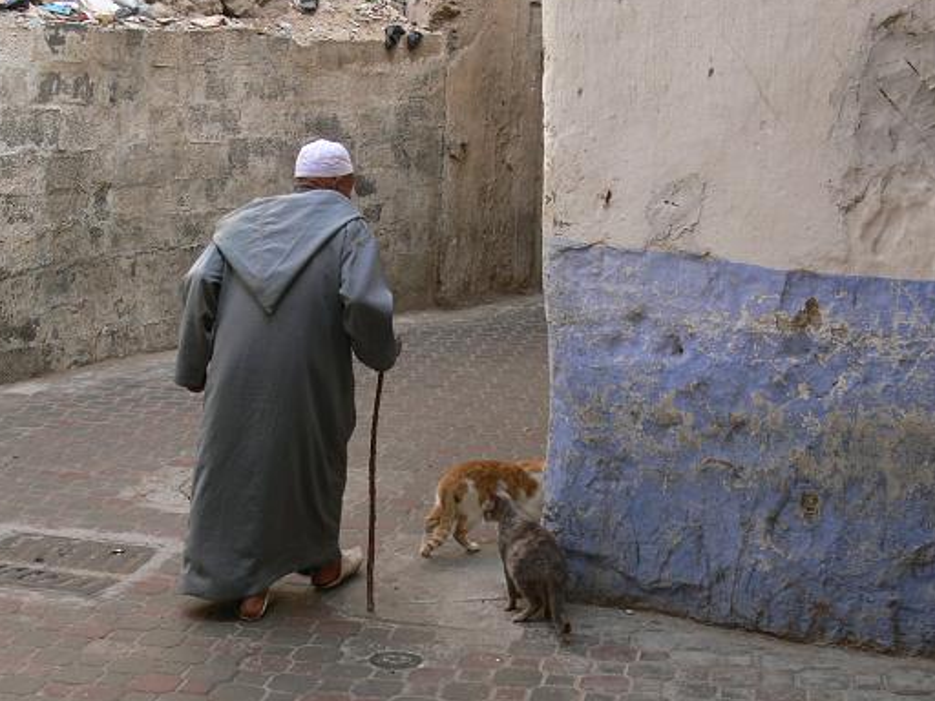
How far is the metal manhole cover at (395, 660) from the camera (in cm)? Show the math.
Opposite edges: (368, 659), (422, 662)
Real size ≈ 17.5 cm
Apparent size = √((422 - 368)² + (662 - 659)²) = 54 px
Focal length ≈ 1660 px
Distance = focal length · real size / apparent size = 1660 · 17.5 / 54 = 538.0 cm
